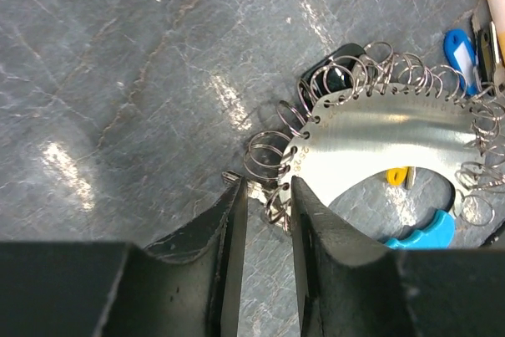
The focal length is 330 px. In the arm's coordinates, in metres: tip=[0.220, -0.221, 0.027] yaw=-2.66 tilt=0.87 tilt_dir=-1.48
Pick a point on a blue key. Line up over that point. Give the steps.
Blue key: pixel (458, 53)
Spot straight below the gripper: (253, 176)
Offset right in the image ≈ 0.144 m
Offset up in the image ≈ 0.070 m
Image right, in the arm's axes = (cos(yaw), sin(yaw)) = (cos(-2.66), sin(-2.66)) = (-0.886, -0.463)
Image up, in the arm's axes = (-sin(yaw), cos(yaw)) = (0.463, -0.886)
Move = offset right × image right + offset up × image up = 0.144 × (-0.886, -0.463) + 0.070 × (0.463, -0.886) = (-0.095, -0.129) m
Target = tip + move = (0.220, -0.221) + (-0.095, -0.129) = (0.125, -0.350) m
Length of the move = √((-0.095)² + (-0.129)²) = 0.160 m
Lined up to begin with (within 0.02 m)? 0.160 ≥ 0.02, so no
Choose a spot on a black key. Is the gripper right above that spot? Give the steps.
Black key: pixel (334, 74)
Spot straight below the gripper: (253, 176)
Offset right in the image ≈ 0.045 m
Offset up in the image ≈ 0.052 m
Image right, in the arm's axes = (cos(yaw), sin(yaw)) = (cos(-2.66), sin(-2.66)) = (-0.886, -0.463)
Image up, in the arm's axes = (-sin(yaw), cos(yaw)) = (0.463, -0.886)
Move = offset right × image right + offset up × image up = 0.045 × (-0.886, -0.463) + 0.052 × (0.463, -0.886) = (-0.016, -0.067) m
Target = tip + move = (0.220, -0.221) + (-0.016, -0.067) = (0.204, -0.288) m
Length of the move = √((-0.016)² + (-0.067)²) = 0.069 m
Lined up (within 0.02 m)? 0.069 ≥ 0.02, so no
